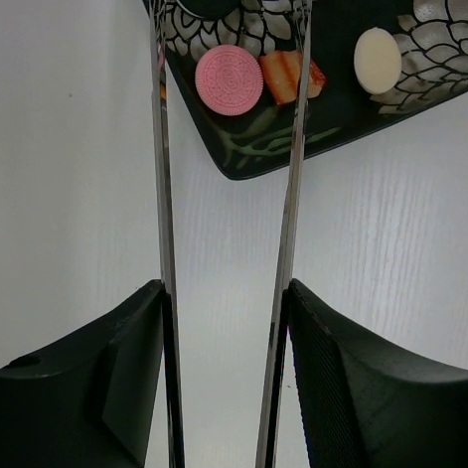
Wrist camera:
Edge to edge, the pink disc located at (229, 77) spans 0.044 m.
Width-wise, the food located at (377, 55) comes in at 0.028 m.
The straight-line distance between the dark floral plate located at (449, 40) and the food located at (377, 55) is 0.049 m.
